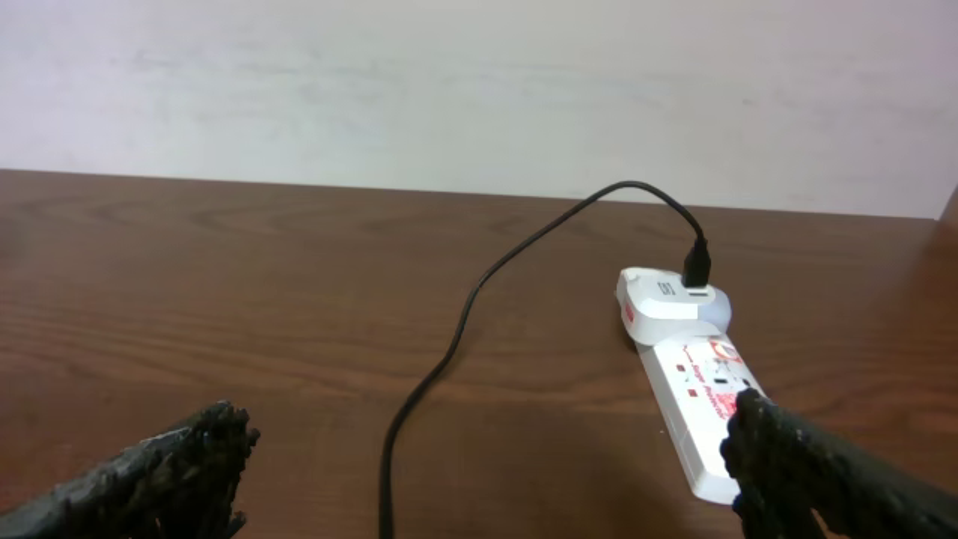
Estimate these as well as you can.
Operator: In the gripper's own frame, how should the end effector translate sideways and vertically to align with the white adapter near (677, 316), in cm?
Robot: To center the white adapter near (677, 316) on the tool axis, the gripper moves 13.7 cm to the right and 9.7 cm down.
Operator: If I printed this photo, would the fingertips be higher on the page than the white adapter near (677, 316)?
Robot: No.
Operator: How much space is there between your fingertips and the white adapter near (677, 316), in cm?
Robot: Distance from the claw tips to the white adapter near (677, 316) is estimated at 27.4 cm.
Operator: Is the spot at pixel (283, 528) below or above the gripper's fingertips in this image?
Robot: The spot at pixel (283, 528) appears below the gripper's fingertips in the image.
